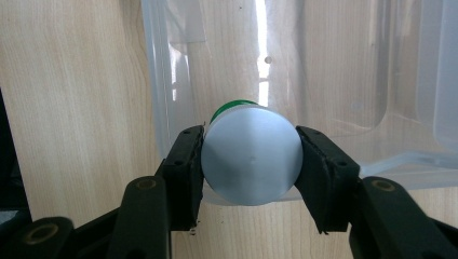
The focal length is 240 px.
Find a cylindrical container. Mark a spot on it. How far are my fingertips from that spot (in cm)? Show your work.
Where the fingertips would meet: pixel (247, 143), depth ≈ 11.2 cm
Cylindrical container: pixel (251, 157), depth ≈ 8.5 cm
Forward = object depth − fingertip depth = 8.5 − 11.2 = -2.7 cm
Right of the fingertips ≈ -0.1 cm
Down from the fingertips ≈ 0.3 cm
Straight-line distance = √(forward² + right² + down²) = √((-2.7)² + (-0.1)² + 0.3²) = 2.7 cm
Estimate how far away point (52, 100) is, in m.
0.200
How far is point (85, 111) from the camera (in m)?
0.202
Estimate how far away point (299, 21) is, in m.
0.198
